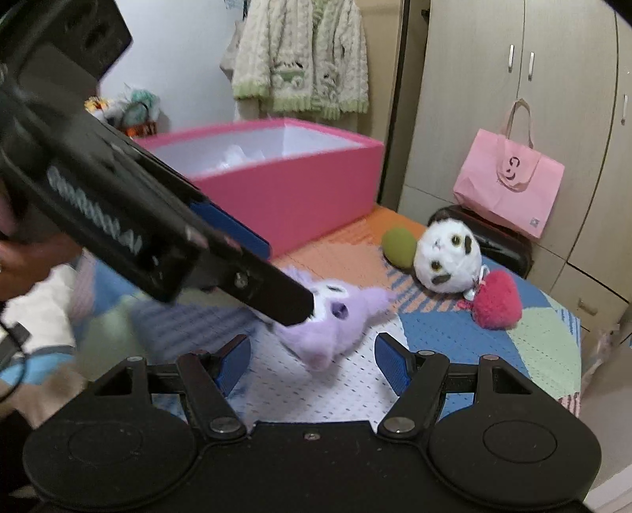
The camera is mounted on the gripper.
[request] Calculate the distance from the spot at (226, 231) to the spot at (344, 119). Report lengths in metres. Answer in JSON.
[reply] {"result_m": 1.208}
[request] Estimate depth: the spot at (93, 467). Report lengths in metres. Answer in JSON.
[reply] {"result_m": 0.035}
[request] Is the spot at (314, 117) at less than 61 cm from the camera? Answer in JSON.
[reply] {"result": false}
